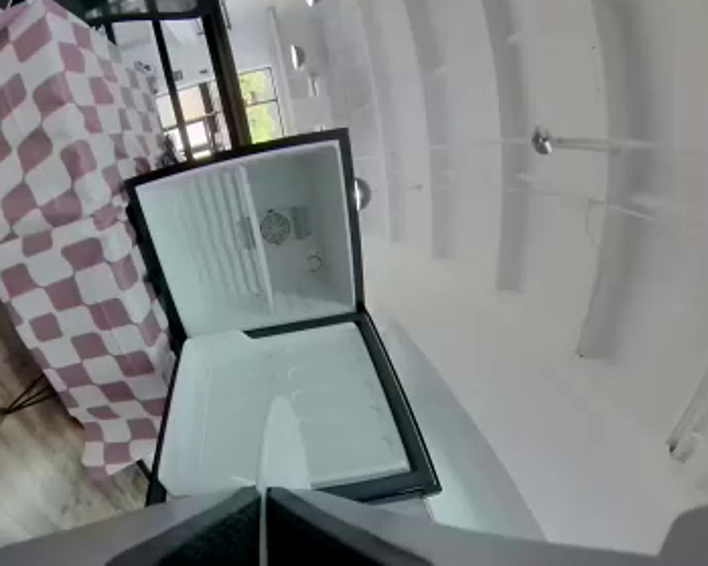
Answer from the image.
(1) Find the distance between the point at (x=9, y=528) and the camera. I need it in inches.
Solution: I'd estimate 14.2 inches.
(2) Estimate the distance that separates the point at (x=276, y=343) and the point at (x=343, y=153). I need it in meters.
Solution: About 0.401 meters, straight-line.
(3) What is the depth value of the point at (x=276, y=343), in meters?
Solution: The depth is 0.606 meters.
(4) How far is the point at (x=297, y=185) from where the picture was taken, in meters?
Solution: Its depth is about 0.782 meters.
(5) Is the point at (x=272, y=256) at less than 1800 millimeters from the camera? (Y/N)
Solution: Y
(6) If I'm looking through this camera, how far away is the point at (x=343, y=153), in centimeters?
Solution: About 59.5 centimeters.
